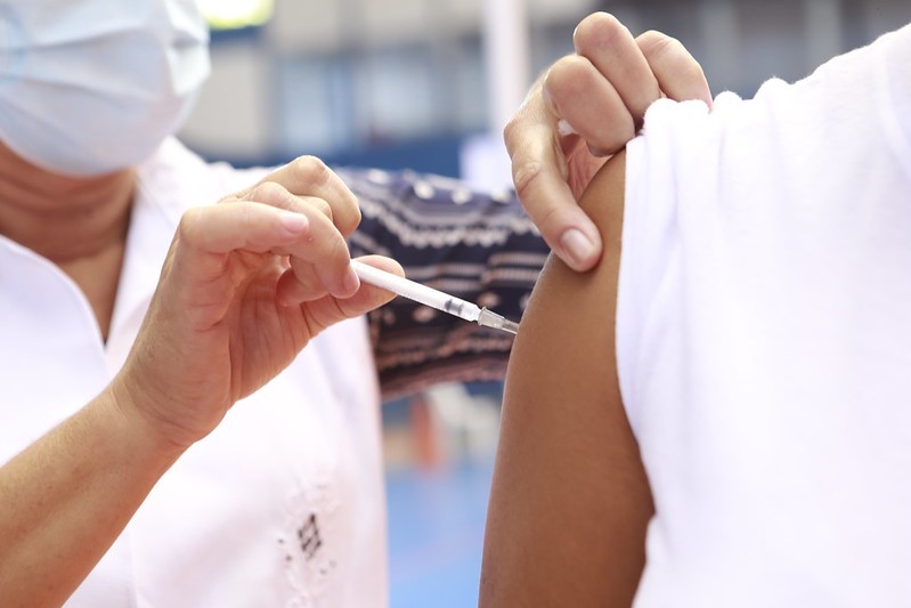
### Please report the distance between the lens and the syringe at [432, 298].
From the viewpoint of this photo, the syringe at [432, 298] is 0.603 metres away.

